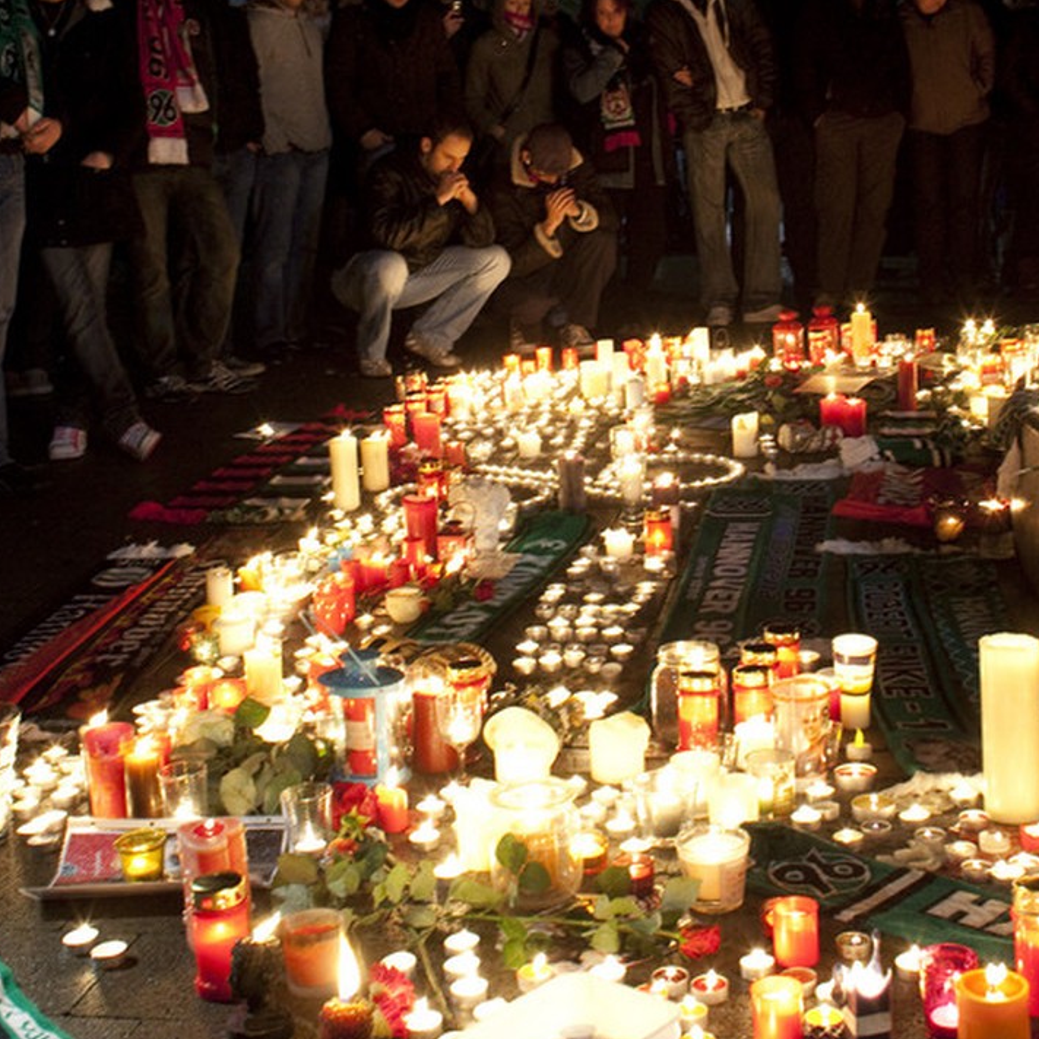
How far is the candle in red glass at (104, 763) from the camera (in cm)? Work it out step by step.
Edge pixels: (110, 720), (105, 819)
Real size ≈ 21.1 cm
Apparent size = √((110 - 105)² + (819 - 720)²) = 99 px
Focal length ≈ 1850 px
Depth = focal length × real size / apparent size = 1850 × 21.1 / 99 = 394.3 cm
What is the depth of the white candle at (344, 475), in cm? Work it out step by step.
Edge pixels: (342, 430), (348, 511)
Real size ≈ 29.0 cm
Apparent size = √((348 - 342)² + (511 - 430)²) = 81 px
Depth = focal length × real size / apparent size = 1850 × 29.0 / 81 = 662.3 cm
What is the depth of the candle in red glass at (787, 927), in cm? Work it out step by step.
Edge pixels: (791, 894), (791, 968)
Real size ≈ 12.9 cm
Apparent size = 968 - 894 = 74 px
Depth = focal length × real size / apparent size = 1850 × 12.9 / 74 = 322.5 cm
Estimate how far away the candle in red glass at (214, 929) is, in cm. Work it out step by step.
Edge pixels: (220, 871), (220, 1002)
Real size ≈ 22.8 cm
Apparent size = 1002 - 871 = 131 px
Depth = focal length × real size / apparent size = 1850 × 22.8 / 131 = 322.0 cm
